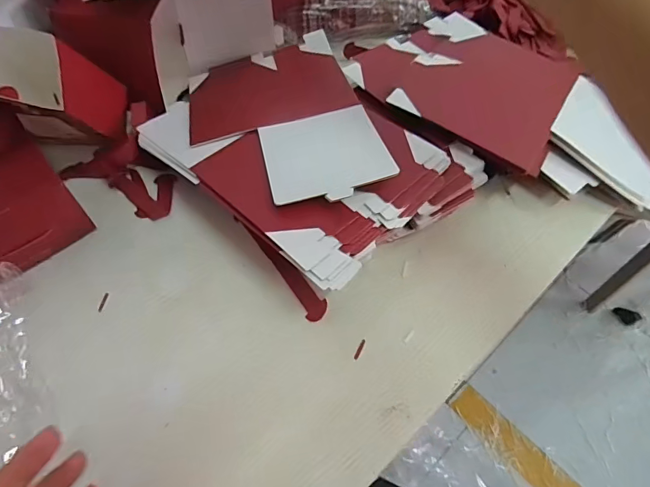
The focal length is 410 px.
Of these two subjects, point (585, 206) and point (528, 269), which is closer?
point (528, 269)

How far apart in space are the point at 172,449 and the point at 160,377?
0.173 feet

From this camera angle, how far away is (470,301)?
346 mm

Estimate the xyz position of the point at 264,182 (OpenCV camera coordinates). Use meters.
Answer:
(-0.049, -0.050, 0.332)

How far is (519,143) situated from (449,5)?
10.08 inches

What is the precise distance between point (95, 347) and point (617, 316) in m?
1.25

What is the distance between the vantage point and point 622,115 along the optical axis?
230 mm

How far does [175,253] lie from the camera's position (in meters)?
0.37

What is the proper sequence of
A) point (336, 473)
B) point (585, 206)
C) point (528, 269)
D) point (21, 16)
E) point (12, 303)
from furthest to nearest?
1. point (21, 16)
2. point (585, 206)
3. point (528, 269)
4. point (12, 303)
5. point (336, 473)

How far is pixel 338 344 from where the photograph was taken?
0.32 metres

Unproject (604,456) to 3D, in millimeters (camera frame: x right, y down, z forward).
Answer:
(626, 479, 923)

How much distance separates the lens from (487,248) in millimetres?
374

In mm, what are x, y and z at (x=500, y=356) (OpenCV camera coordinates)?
(442, 285, 1037)

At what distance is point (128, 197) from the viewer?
402 millimetres

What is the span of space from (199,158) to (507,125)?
29.5 centimetres

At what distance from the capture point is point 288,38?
0.51 metres

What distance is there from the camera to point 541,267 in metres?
0.36

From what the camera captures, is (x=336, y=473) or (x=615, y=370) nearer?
(x=336, y=473)

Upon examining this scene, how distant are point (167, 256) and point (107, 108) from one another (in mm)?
170

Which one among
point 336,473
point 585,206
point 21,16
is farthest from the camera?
point 21,16

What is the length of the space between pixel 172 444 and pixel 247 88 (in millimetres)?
344

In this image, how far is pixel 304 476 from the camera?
0.884 ft

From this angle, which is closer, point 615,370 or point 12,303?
point 12,303
